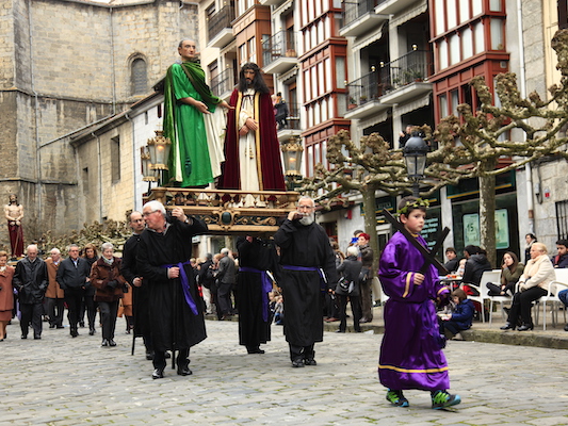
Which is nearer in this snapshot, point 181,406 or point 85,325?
point 181,406

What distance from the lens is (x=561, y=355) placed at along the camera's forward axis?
11.2 m

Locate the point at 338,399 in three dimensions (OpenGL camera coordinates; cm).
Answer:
(45, -154, -749)

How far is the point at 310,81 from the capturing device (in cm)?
3832

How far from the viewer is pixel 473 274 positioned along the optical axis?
15.9m

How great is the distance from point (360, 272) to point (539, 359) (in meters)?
6.48

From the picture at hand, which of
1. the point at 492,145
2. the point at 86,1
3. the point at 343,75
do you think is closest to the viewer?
the point at 492,145

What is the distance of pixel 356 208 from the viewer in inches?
1417

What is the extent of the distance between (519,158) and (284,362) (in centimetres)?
1776

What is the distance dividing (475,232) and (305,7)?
48.5 ft

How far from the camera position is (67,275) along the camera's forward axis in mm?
18290

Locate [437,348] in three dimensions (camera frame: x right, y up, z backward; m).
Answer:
(1.17, -1.04, -6.94)

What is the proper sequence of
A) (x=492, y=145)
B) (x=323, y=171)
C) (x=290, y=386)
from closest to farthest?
(x=290, y=386) → (x=492, y=145) → (x=323, y=171)

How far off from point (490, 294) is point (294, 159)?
459cm

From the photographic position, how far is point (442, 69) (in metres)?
29.0

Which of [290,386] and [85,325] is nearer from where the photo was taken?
[290,386]

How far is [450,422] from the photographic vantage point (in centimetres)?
624

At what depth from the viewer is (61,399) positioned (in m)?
8.26

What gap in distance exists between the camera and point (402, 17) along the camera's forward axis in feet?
106

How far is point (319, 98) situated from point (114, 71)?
1181 inches

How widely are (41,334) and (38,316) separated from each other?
0.60 metres

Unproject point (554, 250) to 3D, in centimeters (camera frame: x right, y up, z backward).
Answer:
(729, -102, -2454)
